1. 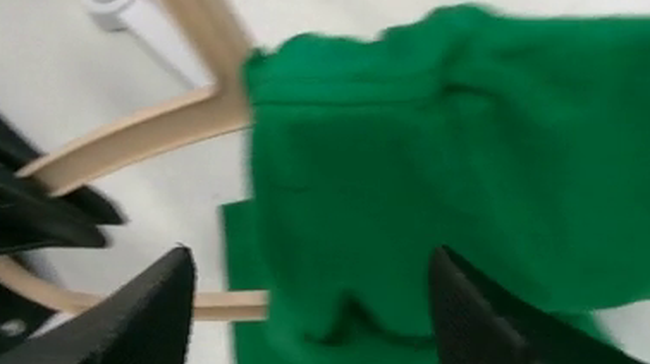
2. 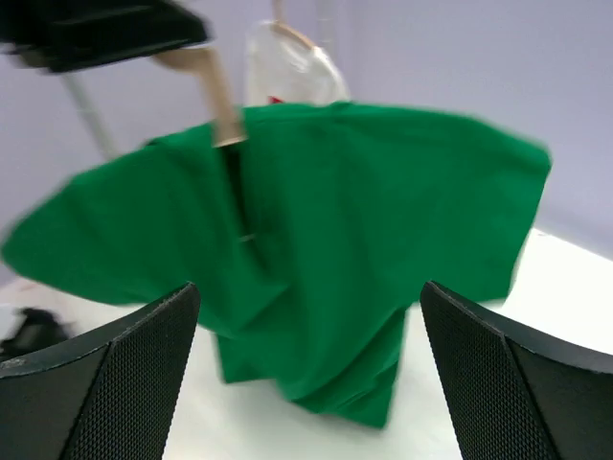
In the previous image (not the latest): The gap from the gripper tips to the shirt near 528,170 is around 2.5 inches.
